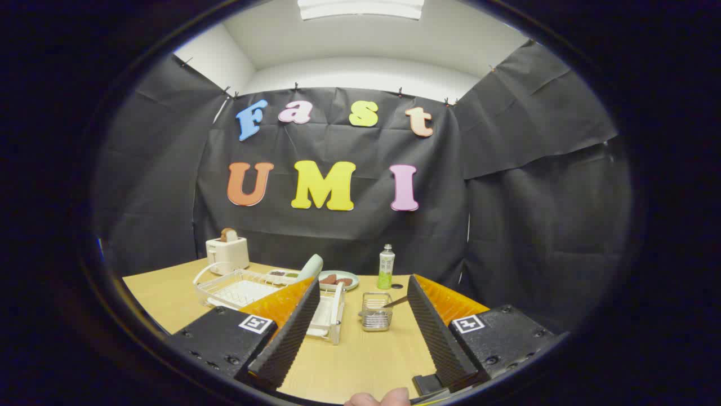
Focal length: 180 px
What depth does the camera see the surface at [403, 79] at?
around 113.9 centimeters
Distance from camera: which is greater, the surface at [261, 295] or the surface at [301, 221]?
the surface at [301, 221]
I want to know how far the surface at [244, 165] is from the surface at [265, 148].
around 18.4 centimeters
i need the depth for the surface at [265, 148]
around 94.2 centimeters
